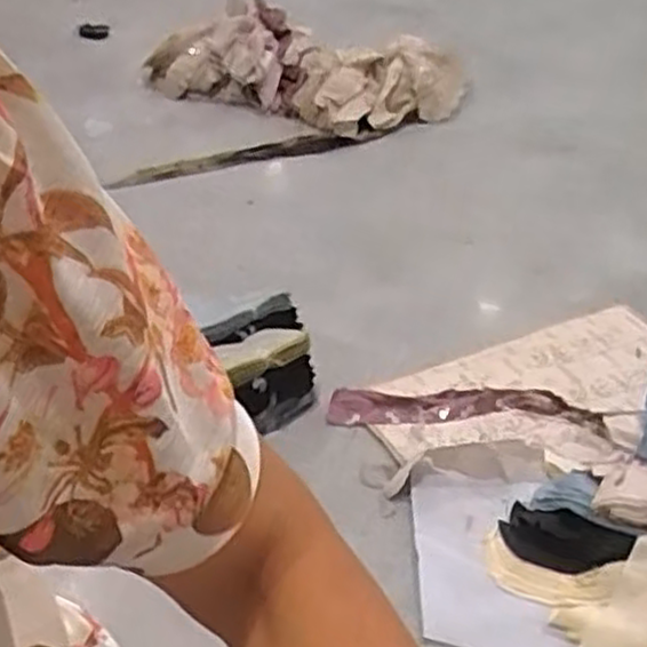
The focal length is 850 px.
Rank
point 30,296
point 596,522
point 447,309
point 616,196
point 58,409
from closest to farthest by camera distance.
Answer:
point 30,296 → point 58,409 → point 596,522 → point 447,309 → point 616,196

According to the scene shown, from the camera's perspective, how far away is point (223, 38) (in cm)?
185.3

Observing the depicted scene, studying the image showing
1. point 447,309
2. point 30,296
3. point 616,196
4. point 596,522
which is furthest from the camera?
point 616,196

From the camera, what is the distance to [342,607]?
0.311m

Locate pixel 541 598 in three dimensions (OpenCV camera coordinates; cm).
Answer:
(23.5, 29.8, 92.4)

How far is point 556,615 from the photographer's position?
90.7 centimetres

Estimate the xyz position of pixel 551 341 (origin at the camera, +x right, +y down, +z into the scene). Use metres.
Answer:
(0.346, 0.027, 1.303)

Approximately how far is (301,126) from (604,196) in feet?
2.087

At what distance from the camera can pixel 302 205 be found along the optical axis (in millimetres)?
1596

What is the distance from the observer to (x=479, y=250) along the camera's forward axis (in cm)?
147.8

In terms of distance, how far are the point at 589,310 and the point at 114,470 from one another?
1.205 meters

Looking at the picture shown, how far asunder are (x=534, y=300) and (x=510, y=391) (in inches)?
11.32

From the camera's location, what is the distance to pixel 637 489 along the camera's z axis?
94.9 cm

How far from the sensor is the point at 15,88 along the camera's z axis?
0.671 ft

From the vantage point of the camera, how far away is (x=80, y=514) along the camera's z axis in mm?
251

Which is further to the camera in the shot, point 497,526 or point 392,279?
point 392,279

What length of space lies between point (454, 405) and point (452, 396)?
1.5 centimetres

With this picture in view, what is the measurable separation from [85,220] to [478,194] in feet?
4.938

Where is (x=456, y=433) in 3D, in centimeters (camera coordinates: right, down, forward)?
(17.7, 14.7, 113.4)

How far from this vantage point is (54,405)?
23.3cm

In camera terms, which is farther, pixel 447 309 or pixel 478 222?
pixel 478 222

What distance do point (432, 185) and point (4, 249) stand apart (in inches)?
59.94

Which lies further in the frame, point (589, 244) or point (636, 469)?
point (589, 244)
